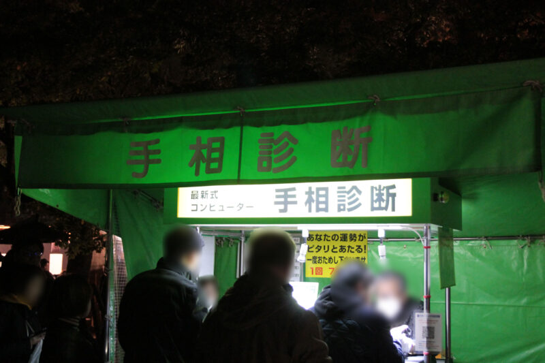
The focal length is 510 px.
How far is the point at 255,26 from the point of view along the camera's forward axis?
36.2 feet

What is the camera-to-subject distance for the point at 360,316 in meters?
3.56

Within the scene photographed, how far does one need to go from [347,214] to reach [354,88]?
6.07 ft

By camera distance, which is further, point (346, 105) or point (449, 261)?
point (449, 261)

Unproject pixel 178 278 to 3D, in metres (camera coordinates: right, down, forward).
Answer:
(-0.64, 0.67, 3.50)

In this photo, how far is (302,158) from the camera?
4180 millimetres

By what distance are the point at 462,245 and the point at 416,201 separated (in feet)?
11.4

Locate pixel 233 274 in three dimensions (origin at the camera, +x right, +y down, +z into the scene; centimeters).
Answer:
(-66, 158, 862)

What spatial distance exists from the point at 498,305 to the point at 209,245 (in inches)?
181

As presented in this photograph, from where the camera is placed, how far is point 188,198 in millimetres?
6051

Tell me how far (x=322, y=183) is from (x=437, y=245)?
11.6ft

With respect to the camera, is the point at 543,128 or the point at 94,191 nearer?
the point at 543,128

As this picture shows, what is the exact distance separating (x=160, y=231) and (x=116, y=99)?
287 cm

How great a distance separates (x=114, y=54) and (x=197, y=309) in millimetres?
8044

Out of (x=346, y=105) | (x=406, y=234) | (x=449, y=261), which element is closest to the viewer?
(x=346, y=105)

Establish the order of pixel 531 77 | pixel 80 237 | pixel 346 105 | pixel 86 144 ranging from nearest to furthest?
pixel 531 77, pixel 346 105, pixel 86 144, pixel 80 237

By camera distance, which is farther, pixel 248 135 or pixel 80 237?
pixel 80 237

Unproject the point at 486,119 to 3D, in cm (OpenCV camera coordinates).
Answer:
(150, -43, 356)

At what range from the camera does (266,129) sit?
432 centimetres

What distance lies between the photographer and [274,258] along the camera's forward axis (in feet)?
8.77

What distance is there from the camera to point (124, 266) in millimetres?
6574

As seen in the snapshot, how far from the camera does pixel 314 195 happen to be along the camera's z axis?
5523 millimetres

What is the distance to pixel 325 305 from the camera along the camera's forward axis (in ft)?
11.8
